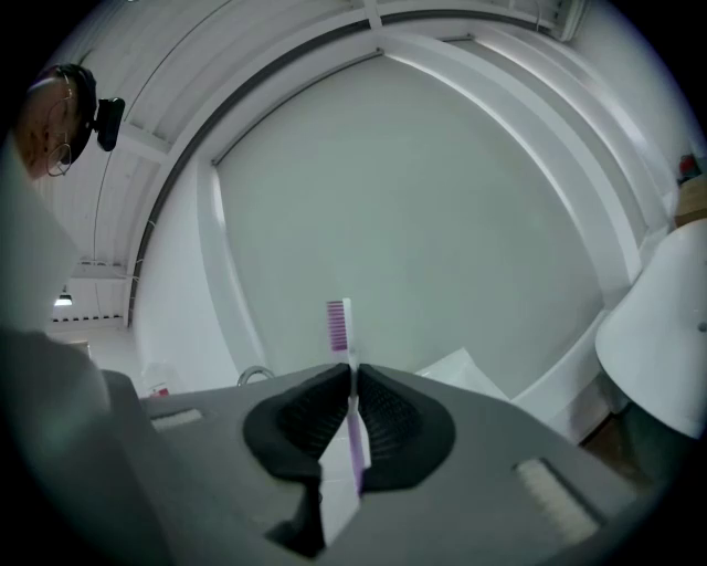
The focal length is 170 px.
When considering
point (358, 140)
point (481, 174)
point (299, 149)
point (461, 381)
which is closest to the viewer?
point (461, 381)

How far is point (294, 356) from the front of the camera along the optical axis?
2.158 feet

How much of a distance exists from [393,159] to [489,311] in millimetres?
685

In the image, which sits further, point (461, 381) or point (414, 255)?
point (414, 255)

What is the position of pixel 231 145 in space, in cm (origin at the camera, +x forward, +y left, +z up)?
(91.2, 97.9, 108.1)

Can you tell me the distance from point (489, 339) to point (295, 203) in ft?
3.127

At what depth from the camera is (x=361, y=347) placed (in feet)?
1.915

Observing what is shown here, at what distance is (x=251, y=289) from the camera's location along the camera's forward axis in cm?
74.2

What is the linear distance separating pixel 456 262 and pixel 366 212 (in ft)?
1.228

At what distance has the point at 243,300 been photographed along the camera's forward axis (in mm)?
752

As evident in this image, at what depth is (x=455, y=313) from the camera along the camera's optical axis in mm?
507

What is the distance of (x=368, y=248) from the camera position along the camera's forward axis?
59.8 centimetres

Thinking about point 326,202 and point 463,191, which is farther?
point 326,202

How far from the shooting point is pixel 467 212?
0.509 metres

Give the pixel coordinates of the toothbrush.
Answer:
[340,323]

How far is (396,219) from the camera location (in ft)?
1.894

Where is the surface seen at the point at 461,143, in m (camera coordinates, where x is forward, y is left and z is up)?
(0.515, -0.452, 0.592)

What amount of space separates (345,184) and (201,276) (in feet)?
2.586
